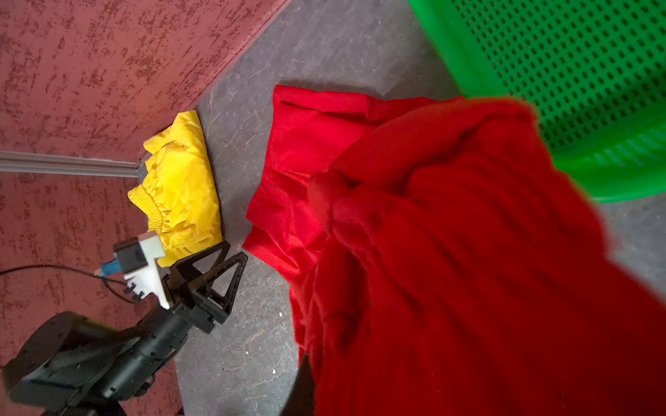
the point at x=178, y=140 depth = 0.546 metres
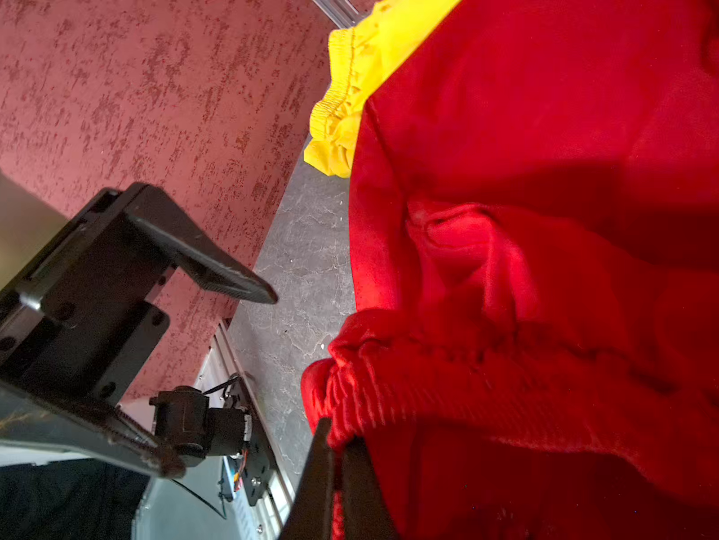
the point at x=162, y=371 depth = 0.688 metres
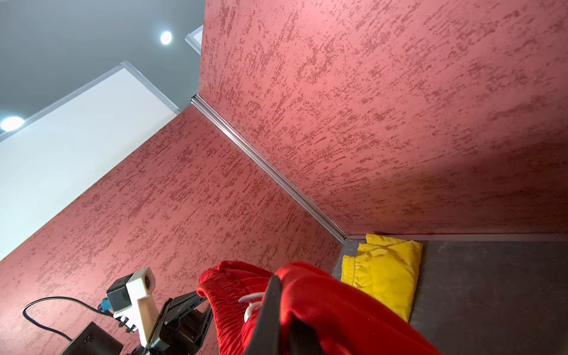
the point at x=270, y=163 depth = 0.940 metres
